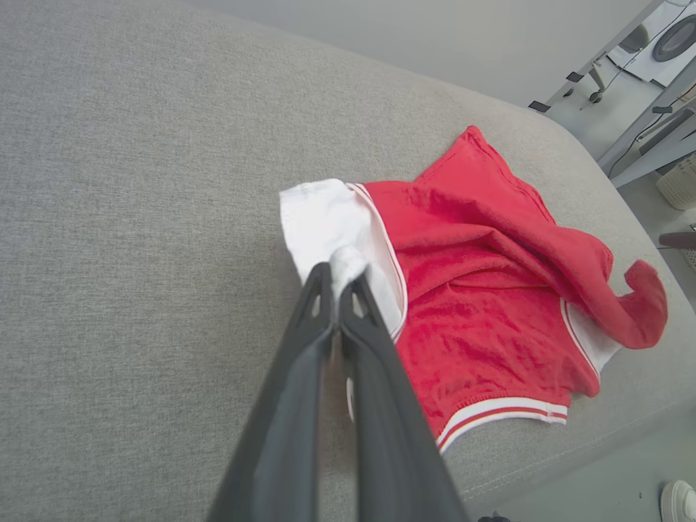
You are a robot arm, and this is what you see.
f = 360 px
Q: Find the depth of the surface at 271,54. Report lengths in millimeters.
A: Close to 355 mm.
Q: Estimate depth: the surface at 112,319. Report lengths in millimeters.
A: It's 182 mm away.
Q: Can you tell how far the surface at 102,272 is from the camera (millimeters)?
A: The surface at 102,272 sits about 187 mm away.
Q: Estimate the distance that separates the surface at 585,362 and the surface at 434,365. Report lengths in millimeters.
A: I get 164 mm.
